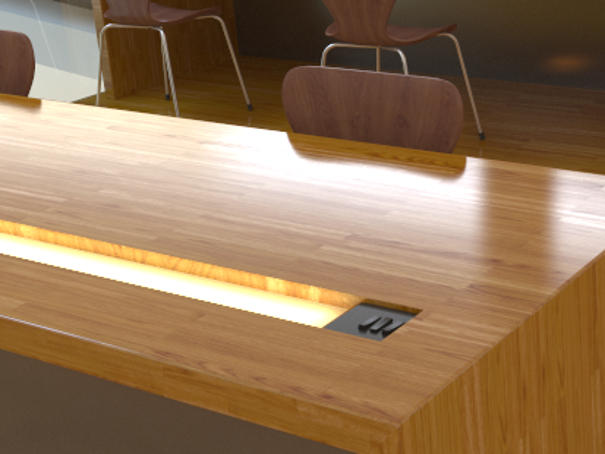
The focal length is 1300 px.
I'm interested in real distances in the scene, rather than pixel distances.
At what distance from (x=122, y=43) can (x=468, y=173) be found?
3.21m

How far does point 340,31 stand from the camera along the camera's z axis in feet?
12.9

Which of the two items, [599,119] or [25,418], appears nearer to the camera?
[25,418]

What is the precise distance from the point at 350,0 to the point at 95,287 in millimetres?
2257

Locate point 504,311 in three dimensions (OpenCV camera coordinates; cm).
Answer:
(24, 10, 154)

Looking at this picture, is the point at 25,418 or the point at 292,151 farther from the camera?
the point at 292,151

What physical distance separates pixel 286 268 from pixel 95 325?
0.26 meters

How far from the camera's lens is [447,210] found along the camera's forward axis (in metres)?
1.87

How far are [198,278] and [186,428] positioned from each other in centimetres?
29

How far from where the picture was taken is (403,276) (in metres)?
1.66

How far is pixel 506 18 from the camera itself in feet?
15.3

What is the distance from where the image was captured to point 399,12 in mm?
4957

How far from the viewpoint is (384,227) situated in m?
1.83

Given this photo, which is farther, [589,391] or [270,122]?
[270,122]

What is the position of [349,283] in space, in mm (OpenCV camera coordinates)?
(60, 71, 1661)

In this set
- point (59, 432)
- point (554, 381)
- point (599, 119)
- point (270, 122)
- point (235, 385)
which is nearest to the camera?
point (235, 385)

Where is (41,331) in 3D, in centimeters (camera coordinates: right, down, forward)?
(-32, 13, 164)

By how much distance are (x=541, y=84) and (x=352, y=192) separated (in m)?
2.85

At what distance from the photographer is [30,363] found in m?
1.70

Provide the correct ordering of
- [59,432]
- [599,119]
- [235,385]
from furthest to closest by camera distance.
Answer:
[599,119] → [59,432] → [235,385]

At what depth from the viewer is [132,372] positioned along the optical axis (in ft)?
5.11

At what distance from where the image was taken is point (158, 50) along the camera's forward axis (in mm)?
5173

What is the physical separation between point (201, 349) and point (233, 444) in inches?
4.5
